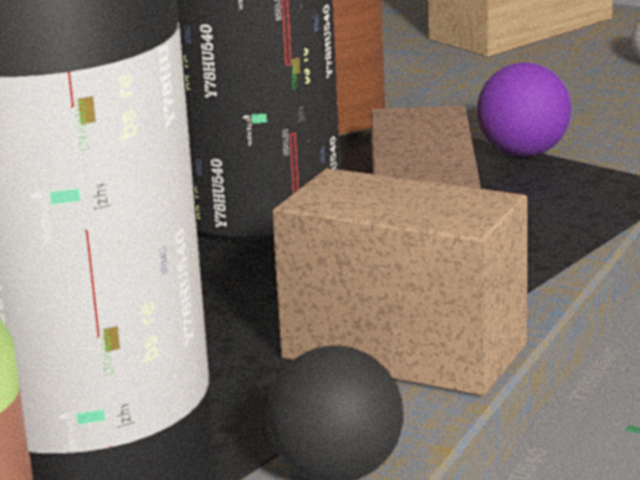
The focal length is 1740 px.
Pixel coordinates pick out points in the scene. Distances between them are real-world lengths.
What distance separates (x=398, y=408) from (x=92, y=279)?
0.114 m

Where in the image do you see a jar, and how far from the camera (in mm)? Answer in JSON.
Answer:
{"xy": [254, 55], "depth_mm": 677}

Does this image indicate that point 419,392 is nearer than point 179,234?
No

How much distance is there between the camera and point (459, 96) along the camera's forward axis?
2.881 feet

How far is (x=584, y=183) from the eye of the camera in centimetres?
75.9

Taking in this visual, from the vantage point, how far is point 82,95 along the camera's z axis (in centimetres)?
44.8

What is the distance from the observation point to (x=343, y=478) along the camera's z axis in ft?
1.737

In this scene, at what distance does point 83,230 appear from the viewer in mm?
462

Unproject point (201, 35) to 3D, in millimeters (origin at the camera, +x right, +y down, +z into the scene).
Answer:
(-46, -80, 677)

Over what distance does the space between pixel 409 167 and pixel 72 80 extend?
0.288m

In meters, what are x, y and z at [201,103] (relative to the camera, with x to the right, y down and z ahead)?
(-0.047, -0.054, 0.689)

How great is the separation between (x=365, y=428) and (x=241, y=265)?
0.187 metres

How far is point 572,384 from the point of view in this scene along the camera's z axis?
2.464m

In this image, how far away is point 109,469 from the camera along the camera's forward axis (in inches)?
19.33

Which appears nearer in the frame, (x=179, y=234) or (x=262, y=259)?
(x=179, y=234)

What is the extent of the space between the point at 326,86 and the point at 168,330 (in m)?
0.235

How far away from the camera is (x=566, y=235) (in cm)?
70.8
